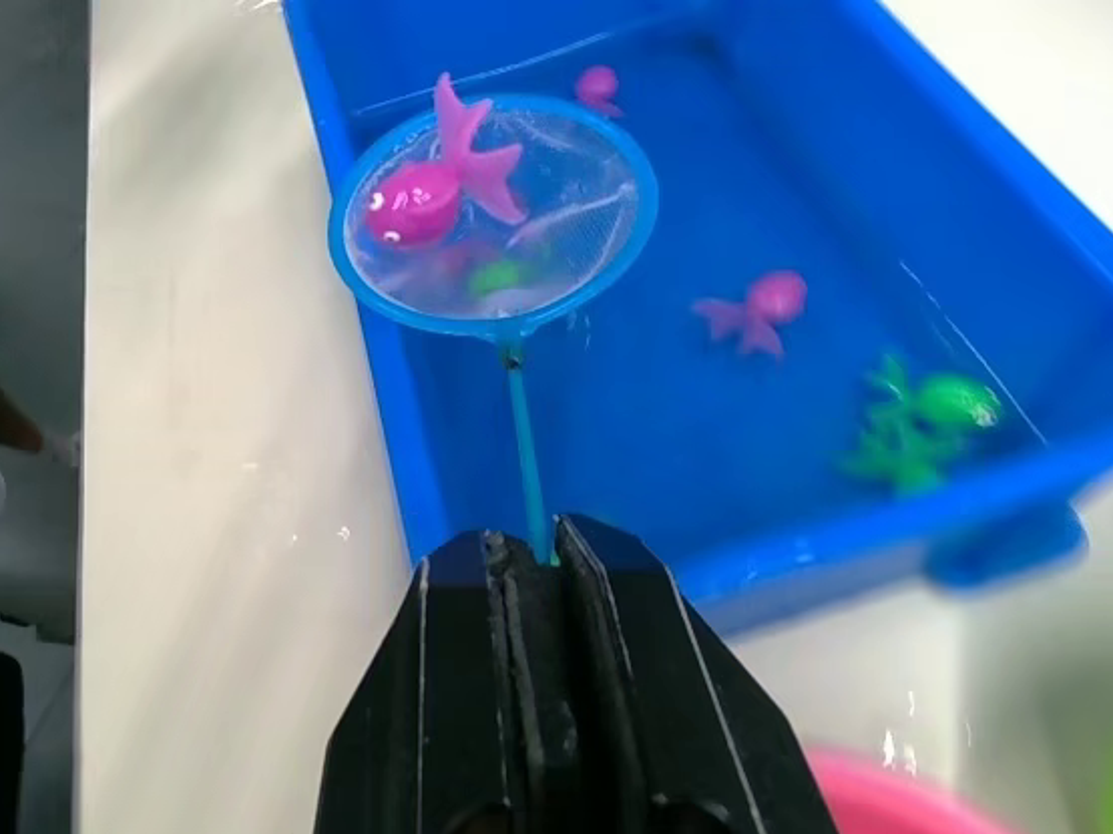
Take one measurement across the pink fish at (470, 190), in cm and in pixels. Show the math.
Physical size: about 2.9 cm
Edges: (419, 161), (521, 220)
Size in the image = sqrt((521 - 419)^2 + (220 - 161)^2) = 118 px
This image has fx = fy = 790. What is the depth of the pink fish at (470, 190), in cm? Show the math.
Depth = focal length * physical size / size in the image = 790 * 2.9 / 118 = 19.4 cm
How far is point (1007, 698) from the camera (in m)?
0.216
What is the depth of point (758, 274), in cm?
27.3
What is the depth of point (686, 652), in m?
0.065
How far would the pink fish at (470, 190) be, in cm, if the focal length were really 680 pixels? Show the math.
Depth = focal length * physical size / size in the image = 680 * 2.9 / 118 = 16.7 cm
